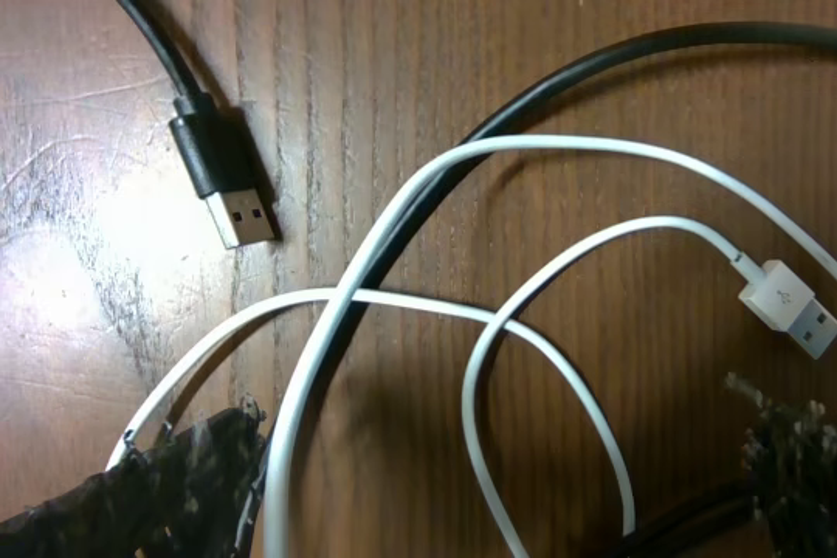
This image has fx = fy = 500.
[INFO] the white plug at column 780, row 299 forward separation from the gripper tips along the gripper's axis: 4.3 cm
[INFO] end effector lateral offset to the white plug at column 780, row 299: 7.4 cm right
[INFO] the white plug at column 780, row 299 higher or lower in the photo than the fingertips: higher
